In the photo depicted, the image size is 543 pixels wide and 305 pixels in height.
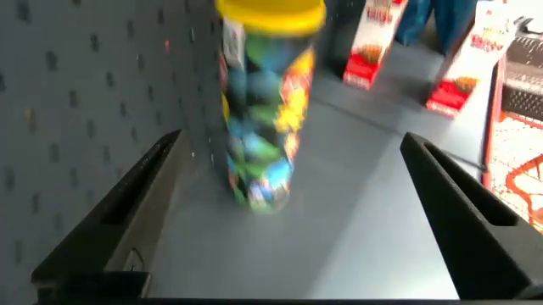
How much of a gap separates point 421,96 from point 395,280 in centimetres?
33.0

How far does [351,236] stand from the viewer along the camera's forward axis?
276 mm

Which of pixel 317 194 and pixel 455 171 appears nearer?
pixel 455 171

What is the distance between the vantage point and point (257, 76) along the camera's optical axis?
184 mm

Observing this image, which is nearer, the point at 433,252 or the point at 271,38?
the point at 271,38

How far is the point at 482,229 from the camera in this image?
0.251 ft

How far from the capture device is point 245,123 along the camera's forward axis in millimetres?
218

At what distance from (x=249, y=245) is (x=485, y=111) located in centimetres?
46.3

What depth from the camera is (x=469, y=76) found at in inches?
14.88

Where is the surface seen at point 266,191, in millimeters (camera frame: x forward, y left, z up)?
(275, 3, -33)

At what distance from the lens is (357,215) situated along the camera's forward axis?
0.295 metres

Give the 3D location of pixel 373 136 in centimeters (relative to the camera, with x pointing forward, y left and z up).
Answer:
(38.5, -14.3, 3.0)

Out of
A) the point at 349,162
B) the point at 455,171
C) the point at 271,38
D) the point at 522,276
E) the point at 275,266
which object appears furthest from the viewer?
the point at 349,162

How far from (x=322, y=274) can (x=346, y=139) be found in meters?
0.192

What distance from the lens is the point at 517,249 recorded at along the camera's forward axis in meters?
0.070

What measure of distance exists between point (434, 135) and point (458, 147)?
0.035m

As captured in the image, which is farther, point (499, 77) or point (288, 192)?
point (499, 77)

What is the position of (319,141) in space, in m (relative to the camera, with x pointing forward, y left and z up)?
(0.365, -0.064, 0.021)

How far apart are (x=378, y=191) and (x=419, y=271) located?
0.092 meters

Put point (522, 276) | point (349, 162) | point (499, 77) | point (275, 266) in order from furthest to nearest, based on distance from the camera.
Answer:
1. point (499, 77)
2. point (349, 162)
3. point (275, 266)
4. point (522, 276)

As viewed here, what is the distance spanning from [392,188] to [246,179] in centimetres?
17.8

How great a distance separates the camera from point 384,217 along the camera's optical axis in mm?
297

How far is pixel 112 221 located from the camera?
0.078 m
